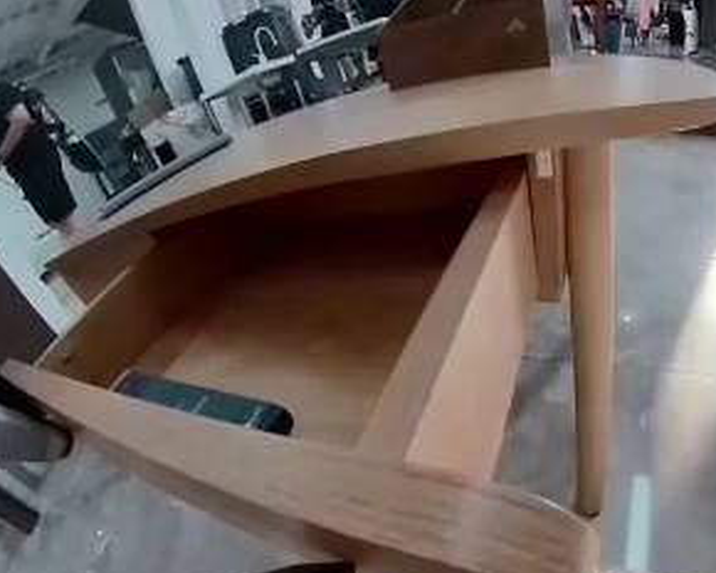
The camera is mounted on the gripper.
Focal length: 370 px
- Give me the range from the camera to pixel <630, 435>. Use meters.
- ~0.392 metres
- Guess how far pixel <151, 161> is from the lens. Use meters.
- ~3.764 metres
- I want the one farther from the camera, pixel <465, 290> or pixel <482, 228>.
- pixel <482, 228>
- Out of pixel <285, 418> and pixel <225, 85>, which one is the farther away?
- pixel <225, 85>
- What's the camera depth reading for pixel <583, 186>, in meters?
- ~0.195 metres
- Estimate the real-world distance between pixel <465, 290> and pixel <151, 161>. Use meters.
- ~4.398 metres
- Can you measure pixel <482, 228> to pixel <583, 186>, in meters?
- ~0.093 metres
